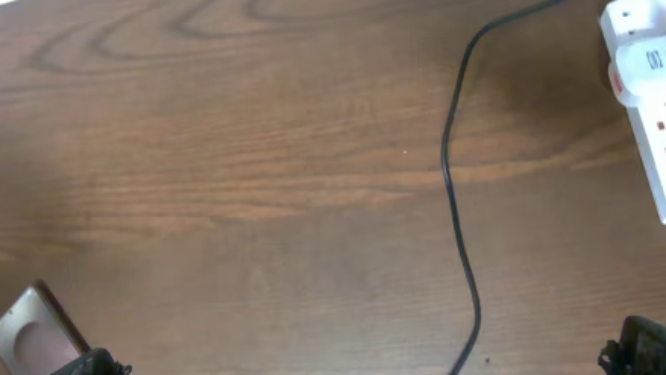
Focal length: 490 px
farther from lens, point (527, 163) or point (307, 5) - point (307, 5)
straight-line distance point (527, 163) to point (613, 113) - 9.0 cm
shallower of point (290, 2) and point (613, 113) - point (613, 113)
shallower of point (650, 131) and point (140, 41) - point (650, 131)
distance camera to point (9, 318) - 53.0 cm
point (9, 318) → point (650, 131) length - 65.0 cm
